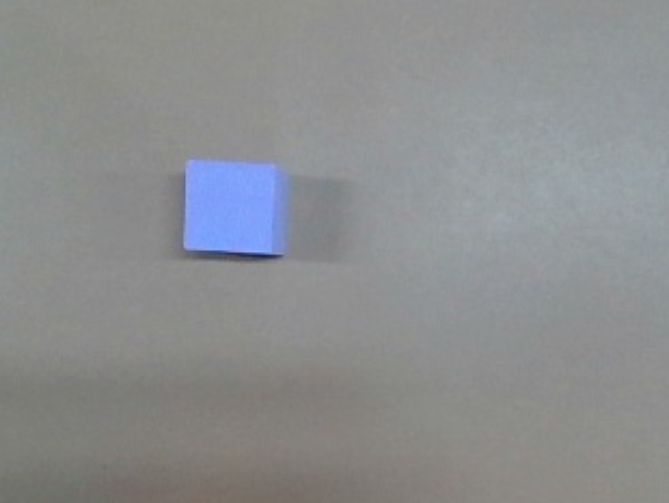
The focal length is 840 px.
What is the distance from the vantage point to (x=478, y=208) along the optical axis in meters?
0.61

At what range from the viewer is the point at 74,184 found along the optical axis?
0.64 m

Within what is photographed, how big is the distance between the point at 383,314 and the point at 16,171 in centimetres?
29.0

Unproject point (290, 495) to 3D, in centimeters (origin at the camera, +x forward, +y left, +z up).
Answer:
(62.5, 3.4, -18.5)

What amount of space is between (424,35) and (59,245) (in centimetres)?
30.9

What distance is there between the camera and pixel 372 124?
24.42 inches

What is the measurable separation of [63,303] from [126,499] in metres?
0.16

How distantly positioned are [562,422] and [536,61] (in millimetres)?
264

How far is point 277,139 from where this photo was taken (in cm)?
62.8

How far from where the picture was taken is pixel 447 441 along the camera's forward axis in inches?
24.09

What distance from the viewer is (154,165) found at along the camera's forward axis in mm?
637

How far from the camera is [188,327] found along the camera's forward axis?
2.080 ft

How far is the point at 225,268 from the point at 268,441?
13.3cm

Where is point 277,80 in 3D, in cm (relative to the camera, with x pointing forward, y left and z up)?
(62.8, 4.0, 12.2)

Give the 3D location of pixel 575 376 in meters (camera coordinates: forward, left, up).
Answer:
(0.602, -0.179, -0.093)

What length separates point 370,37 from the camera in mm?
621

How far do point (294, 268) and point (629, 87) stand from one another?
27.6cm

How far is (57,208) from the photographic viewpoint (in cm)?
64.5
